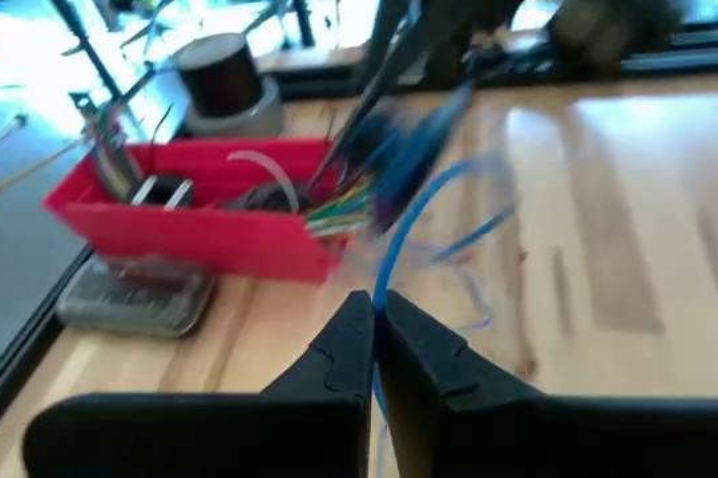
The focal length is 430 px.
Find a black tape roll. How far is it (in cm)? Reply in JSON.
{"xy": [214, 61], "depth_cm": 50.5}
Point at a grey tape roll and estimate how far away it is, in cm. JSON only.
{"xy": [257, 124], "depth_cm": 55.3}
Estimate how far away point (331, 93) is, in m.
0.62
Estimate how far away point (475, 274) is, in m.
0.37
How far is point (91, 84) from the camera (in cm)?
291.3
